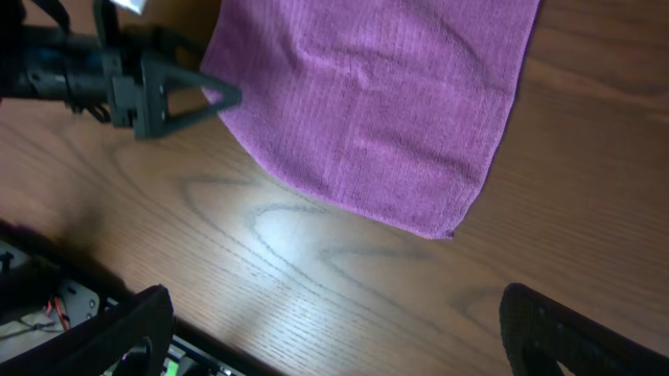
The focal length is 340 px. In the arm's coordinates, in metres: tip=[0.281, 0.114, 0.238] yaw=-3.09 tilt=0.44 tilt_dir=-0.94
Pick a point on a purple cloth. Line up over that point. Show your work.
Purple cloth: at (374, 78)
Going straight down, the gripper lands at: (395, 205)
Gap right in the picture ≈ -0.022 m
Gap up in the picture ≈ 0.123 m
Picture right, in the arm's axes = (cos(yaw), sin(yaw)) = (cos(-3.09), sin(-3.09)) = (-0.999, -0.052)
Picture up, in the arm's axes = (-sin(yaw), cos(yaw)) = (0.052, -0.999)
Move = gap right × picture right + gap up × picture up = -0.022 × (-0.999, -0.052) + 0.123 × (0.052, -0.999) = (0.028, -0.122) m
Target = tip + move = (0.281, 0.114) + (0.028, -0.122) = (0.309, -0.008) m
Length of the move = √(0.028² + (-0.122)²) = 0.125 m
Already lined up (within 0.02 m)? 0.125 ≥ 0.02, so no
